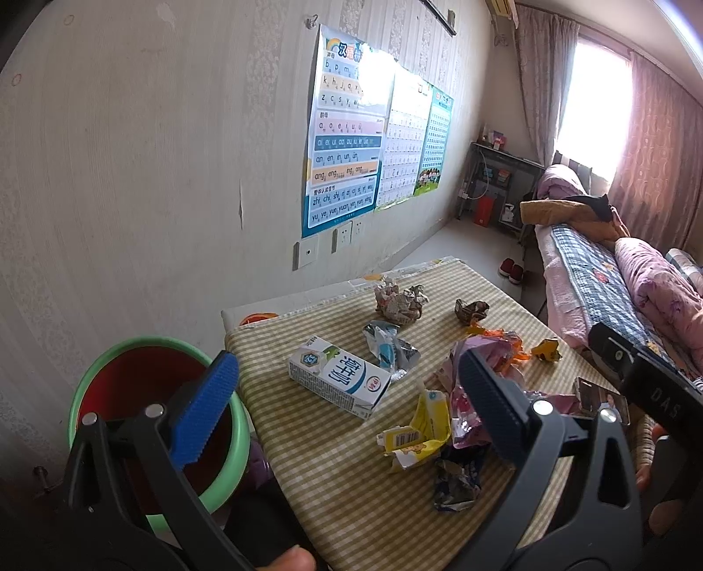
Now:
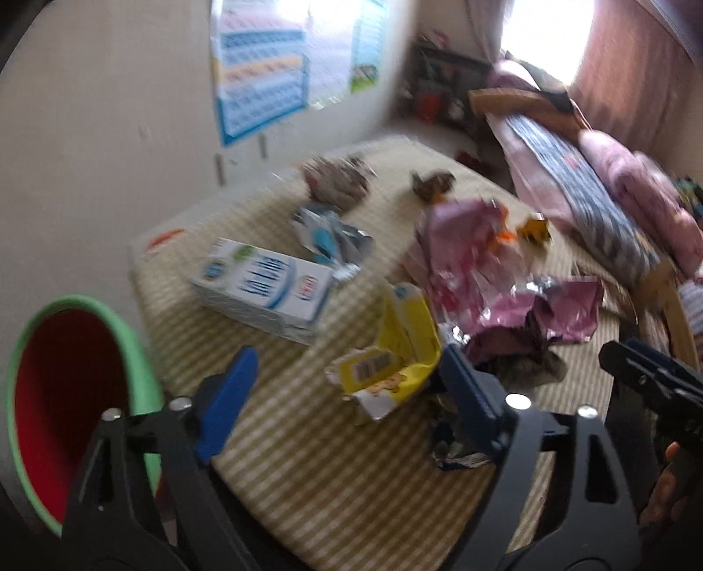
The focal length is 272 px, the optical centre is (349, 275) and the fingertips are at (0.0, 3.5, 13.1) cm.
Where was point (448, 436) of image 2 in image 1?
[446, 490]
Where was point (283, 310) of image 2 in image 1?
[356, 395]
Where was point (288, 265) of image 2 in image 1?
[361, 365]
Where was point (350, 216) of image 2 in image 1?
[405, 332]
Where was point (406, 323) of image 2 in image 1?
[432, 415]
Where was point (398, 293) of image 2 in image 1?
[430, 395]
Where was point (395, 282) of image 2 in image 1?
[429, 387]
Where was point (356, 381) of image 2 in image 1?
[394, 445]
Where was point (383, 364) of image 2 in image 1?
[413, 438]
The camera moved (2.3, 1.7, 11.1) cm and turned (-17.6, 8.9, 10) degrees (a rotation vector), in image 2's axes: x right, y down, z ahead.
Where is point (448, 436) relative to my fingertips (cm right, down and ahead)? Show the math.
In image 1: (446, 490)
Lens distortion: too large to triangulate
Estimated depth ≈ 15.4 cm
Right of the camera ≈ 6.8 cm
Down from the camera ≈ 11.1 cm
Offset = (right, down, depth) − fingertips = (6.8, 11.1, 15.4) − (0.0, 3.5, 13.1) = (6.8, 7.6, 2.3) cm
Between the fingers? no
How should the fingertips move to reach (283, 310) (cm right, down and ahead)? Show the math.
In image 1: (356, 395)
Lens distortion: too large to triangulate
Estimated depth ≈ 17.8 cm
Right of the camera ≈ -4.5 cm
Down from the camera ≈ 2.3 cm
Offset = (right, down, depth) − fingertips = (-4.5, 2.3, 17.8) − (0.0, 3.5, 13.1) = (-4.5, -1.2, 4.7) cm
Between the fingers? no
